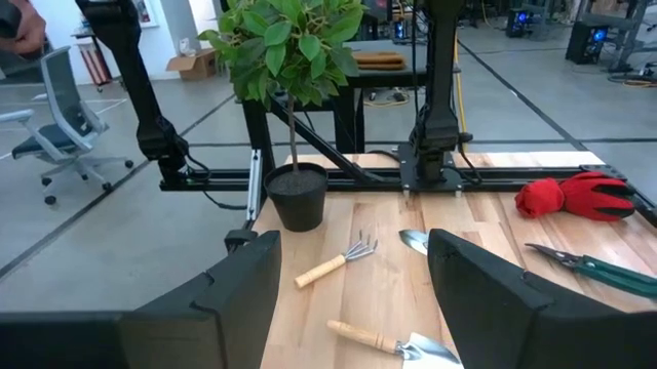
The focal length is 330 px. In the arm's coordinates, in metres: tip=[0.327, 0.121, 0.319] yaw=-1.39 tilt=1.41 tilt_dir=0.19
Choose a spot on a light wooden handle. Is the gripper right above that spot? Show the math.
Light wooden handle: at (322, 270)
Going straight down, the gripper lands: below the image
Gap right in the image ≈ -0.042 m
Gap up in the image ≈ 0.311 m
Image right, in the arm's axes = (cos(yaw), sin(yaw)) = (cos(-1.39), sin(-1.39)) = (0.180, -0.984)
Image up, in the arm's axes = (-sin(yaw), cos(yaw)) = (0.984, 0.180)
Move = gap right * image right + gap up * image up = -0.042 * (0.180, -0.984) + 0.311 * (0.984, 0.180) = (0.298, 0.097) m
Target = tip + move = (0.327, 0.121) + (0.298, 0.097) = (0.625, 0.218) m
Distance to move = sqrt(0.298^2 + 0.097^2) = 0.313 m
Lined up (within 0.02 m)? 0.313 >= 0.02, so no
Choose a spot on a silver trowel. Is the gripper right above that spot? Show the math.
Silver trowel: at (425, 354)
Going straight down, the gripper lands: below the image
Gap right in the image ≈ 0.084 m
Gap up in the image ≈ 0.164 m
Image right, in the arm's axes = (cos(yaw), sin(yaw)) = (cos(-1.39), sin(-1.39)) = (0.180, -0.984)
Image up, in the arm's axes = (-sin(yaw), cos(yaw)) = (0.984, 0.180)
Move = gap right * image right + gap up * image up = 0.084 * (0.180, -0.984) + 0.164 * (0.984, 0.180) = (0.176, -0.053) m
Target = tip + move = (0.327, 0.121) + (0.176, -0.053) = (0.503, 0.068) m
Distance to move = sqrt(0.176^2 + (-0.053)^2) = 0.184 m
Lined up (within 0.02 m)? 0.184 >= 0.02, so no
